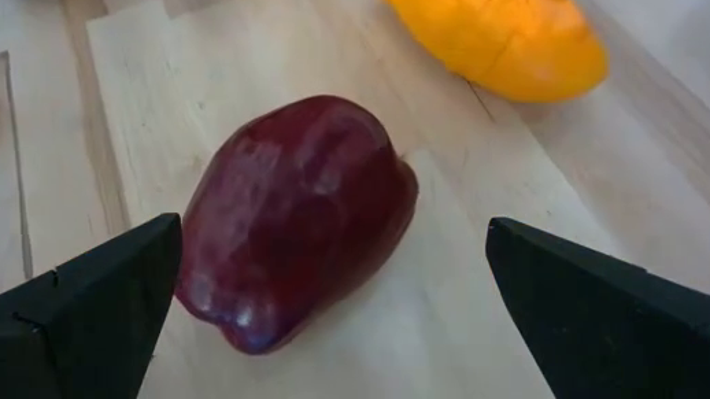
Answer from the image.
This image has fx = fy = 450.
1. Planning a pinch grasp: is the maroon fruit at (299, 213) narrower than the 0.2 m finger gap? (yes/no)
Yes.
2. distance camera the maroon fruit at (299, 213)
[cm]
It's 12.7 cm away.
